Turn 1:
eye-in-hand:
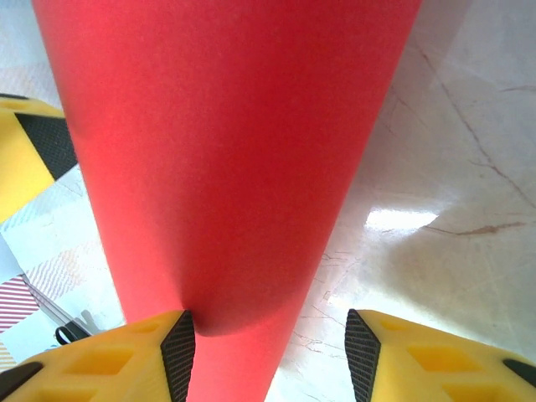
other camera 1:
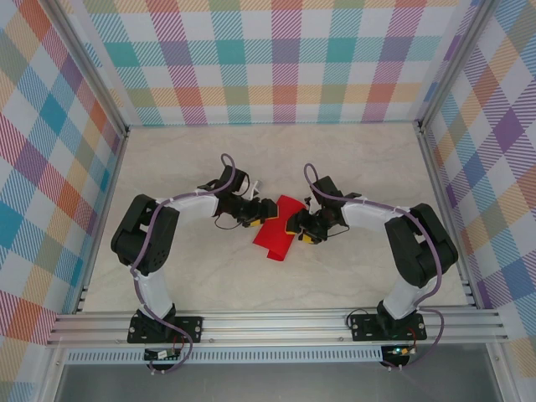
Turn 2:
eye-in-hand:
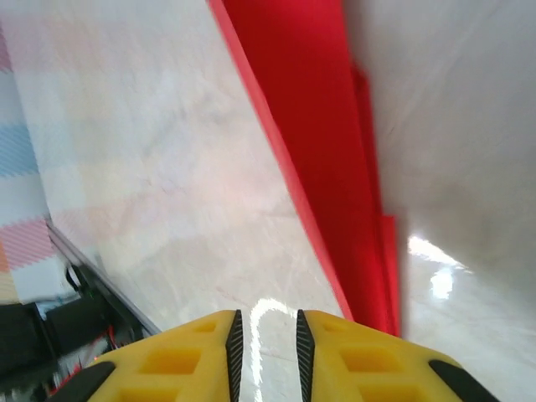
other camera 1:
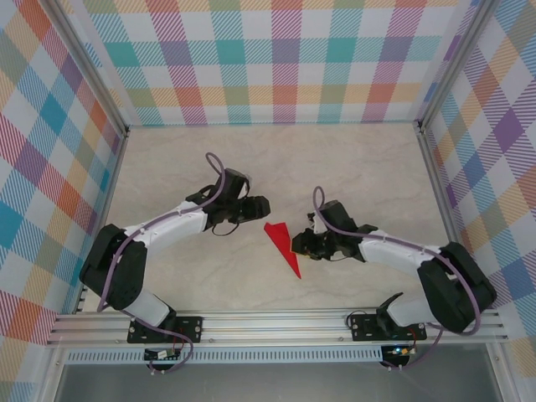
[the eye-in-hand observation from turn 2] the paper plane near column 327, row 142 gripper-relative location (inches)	right by 1, up by 2, forward by 2
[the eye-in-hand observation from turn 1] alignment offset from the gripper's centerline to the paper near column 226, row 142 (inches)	left by 0, up by 2
